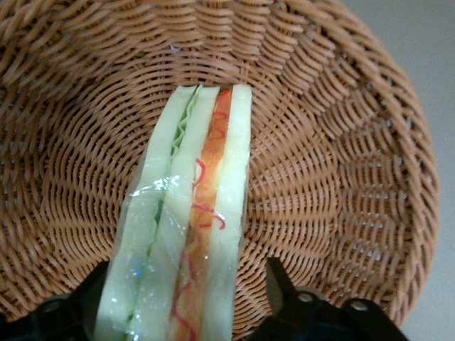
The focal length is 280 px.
What planar move lines the claw up with the sandwich at (x=192, y=213), no forward motion? Give it in millimeters.
4 mm left / 43 mm up
Report the depth value at the sandwich at (x=192, y=213). Give it in millimeters.
approx. 115 mm
